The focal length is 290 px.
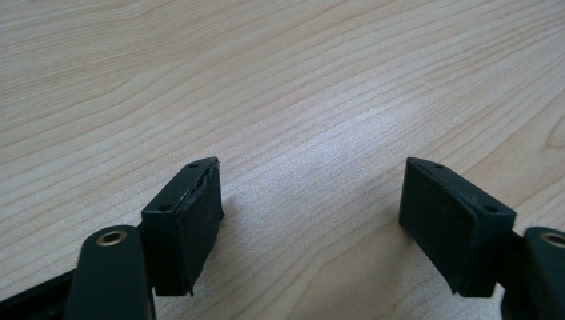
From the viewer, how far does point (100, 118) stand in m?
0.130

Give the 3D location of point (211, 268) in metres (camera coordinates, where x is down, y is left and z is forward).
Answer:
(0.037, 0.024, 0.098)

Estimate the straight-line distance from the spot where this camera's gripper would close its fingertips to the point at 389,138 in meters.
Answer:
0.041

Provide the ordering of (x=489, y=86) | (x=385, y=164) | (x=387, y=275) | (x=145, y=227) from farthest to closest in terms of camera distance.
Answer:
(x=489, y=86) → (x=385, y=164) → (x=387, y=275) → (x=145, y=227)

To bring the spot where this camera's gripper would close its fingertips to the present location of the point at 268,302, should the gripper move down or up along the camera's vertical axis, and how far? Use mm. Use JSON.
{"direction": "down", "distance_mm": 38}

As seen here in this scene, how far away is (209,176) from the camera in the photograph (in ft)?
0.271

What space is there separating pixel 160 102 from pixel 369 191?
10.1 cm

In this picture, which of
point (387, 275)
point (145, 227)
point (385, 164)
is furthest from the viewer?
point (385, 164)

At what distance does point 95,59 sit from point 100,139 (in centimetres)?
5.4

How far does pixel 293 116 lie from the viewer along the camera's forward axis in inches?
5.08

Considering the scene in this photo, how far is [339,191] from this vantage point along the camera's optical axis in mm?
111

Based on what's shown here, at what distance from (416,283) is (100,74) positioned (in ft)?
0.546

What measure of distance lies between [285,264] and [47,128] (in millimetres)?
120

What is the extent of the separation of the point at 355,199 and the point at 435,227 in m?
0.037

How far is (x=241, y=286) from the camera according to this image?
0.311ft

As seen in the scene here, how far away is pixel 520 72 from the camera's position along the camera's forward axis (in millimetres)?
142

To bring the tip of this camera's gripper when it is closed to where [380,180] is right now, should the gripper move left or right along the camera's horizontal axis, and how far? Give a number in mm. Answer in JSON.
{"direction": "right", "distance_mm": 29}

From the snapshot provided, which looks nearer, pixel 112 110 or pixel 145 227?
pixel 145 227

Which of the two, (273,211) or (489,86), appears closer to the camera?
(273,211)

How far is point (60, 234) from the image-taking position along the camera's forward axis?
10.4 centimetres

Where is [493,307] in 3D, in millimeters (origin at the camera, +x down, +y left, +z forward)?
(41, -59, 80)

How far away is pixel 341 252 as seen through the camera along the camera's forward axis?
0.100 m

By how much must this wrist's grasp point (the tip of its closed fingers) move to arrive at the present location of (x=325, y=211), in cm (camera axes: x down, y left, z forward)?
(1.1, -0.6, -0.6)

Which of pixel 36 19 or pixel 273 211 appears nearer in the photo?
pixel 273 211

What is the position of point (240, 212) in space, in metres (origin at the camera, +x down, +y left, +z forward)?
(0.019, 0.016, 0.107)

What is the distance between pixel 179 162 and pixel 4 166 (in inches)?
2.84

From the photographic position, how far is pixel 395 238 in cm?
10.2
